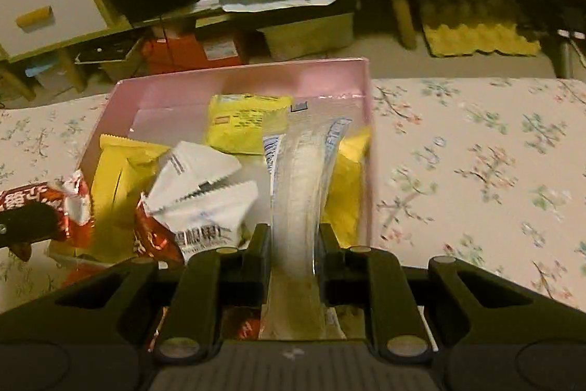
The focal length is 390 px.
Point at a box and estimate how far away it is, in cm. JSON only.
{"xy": [314, 36], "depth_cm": 85.2}
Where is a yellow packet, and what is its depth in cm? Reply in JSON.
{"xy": [236, 116], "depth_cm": 32.7}
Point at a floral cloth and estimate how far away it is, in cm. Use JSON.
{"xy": [533, 163], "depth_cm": 28.5}
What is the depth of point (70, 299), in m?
0.066
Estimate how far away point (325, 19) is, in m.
0.822
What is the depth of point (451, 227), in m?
0.268
